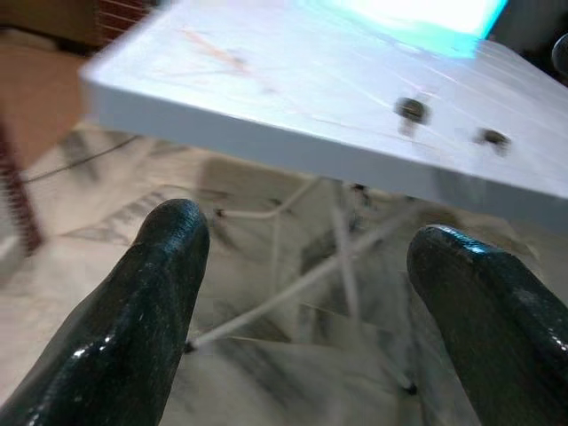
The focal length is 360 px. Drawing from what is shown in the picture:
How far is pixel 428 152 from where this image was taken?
337 millimetres

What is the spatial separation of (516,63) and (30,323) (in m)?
1.248

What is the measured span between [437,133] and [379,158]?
0.101 m

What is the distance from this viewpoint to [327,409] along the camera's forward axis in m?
0.835

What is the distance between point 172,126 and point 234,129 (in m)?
0.054

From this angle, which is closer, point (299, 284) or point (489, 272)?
point (489, 272)

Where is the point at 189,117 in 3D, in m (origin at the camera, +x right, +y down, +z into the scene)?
(-0.084, -0.082, 0.301)

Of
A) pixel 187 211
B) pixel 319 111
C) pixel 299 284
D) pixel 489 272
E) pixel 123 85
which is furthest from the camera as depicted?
pixel 299 284

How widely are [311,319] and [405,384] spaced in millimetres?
280

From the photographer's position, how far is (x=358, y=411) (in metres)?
0.841

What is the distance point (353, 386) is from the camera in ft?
2.876

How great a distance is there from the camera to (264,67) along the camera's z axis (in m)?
0.395

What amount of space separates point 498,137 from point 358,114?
17.2 centimetres

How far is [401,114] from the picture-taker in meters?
0.387

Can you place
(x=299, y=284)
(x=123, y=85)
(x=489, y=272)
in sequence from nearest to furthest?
(x=489, y=272) → (x=123, y=85) → (x=299, y=284)

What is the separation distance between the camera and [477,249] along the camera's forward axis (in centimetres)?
8.1

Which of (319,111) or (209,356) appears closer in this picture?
(319,111)

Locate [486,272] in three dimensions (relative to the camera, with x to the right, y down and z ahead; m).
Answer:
(0.041, 0.012, 0.073)

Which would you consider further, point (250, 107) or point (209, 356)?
point (209, 356)

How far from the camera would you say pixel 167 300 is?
0.231 ft

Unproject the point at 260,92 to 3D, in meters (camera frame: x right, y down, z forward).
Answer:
(-0.027, -0.119, 0.347)

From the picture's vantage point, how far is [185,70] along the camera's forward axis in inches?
13.59
